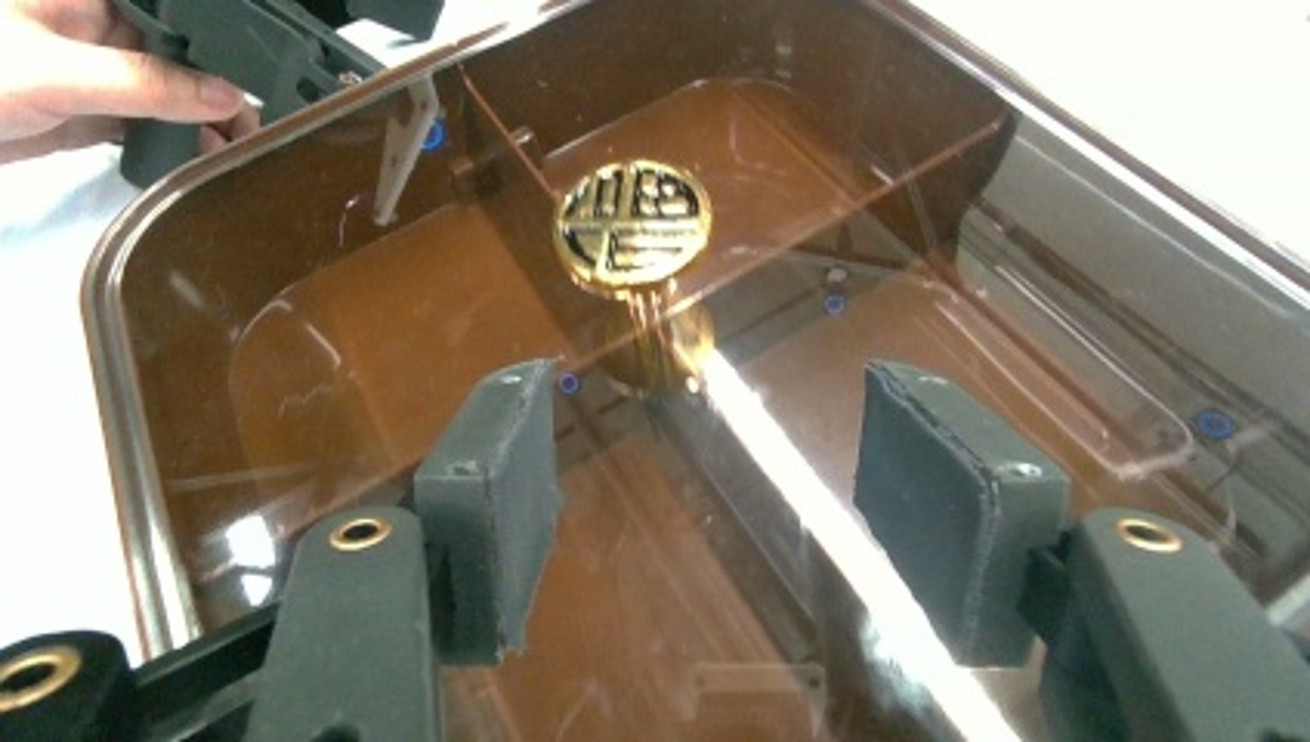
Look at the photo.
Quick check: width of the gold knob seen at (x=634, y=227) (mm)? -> Approx. 32 mm
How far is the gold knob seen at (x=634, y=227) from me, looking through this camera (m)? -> Approx. 0.134 m
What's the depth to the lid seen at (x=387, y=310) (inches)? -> Approx. 9.4 in
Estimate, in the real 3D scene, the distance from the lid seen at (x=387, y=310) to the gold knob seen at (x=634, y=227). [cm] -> Approx. 14.0 cm
